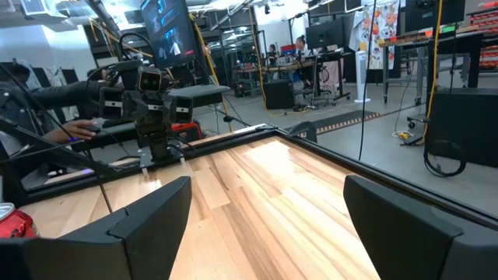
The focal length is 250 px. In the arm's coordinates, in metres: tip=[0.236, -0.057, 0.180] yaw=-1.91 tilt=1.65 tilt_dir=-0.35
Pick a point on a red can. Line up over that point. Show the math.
Red can: pixel (18, 226)
Spot straight below the gripper: below the picture
Gap right in the picture ≈ -0.206 m
Gap up in the picture ≈ 0.077 m
Picture right, in the arm's axes = (cos(yaw), sin(yaw)) = (cos(-1.91), sin(-1.91)) = (-0.333, -0.943)
Picture up, in the arm's axes = (-sin(yaw), cos(yaw)) = (0.943, -0.333)
Move = gap right × picture right + gap up × picture up = -0.206 × (-0.333, -0.943) + 0.077 × (0.943, -0.333) = (0.141, 0.169) m
Target = tip + move = (0.236, -0.057) + (0.141, 0.169) = (0.377, 0.112) m
Length of the move = √(0.141² + 0.169²) = 0.220 m
Lined up to begin with (within 0.02 m)? 0.220 ≥ 0.02, so no
